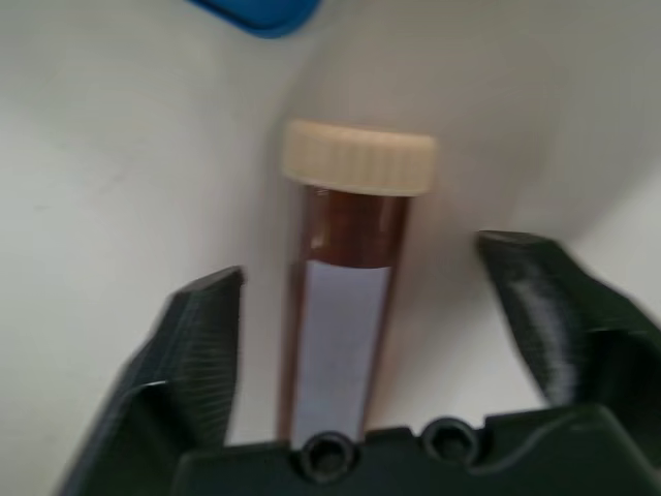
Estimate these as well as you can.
Input: How long would a straight line from the spot at pixel (476, 315) to the spot at pixel (538, 412) be in centimetres? Number only.
Output: 4.9
Input: Looking at this photo, is the brown tube at (345, 309) or the spot at pixel (538, 412) farther from where the picture was taken?
Output: brown tube at (345, 309)
Input: Would you say the spot at pixel (480, 227) is behind the spot at pixel (221, 422), depth-wise, from the camera's view? True or false?
Output: true
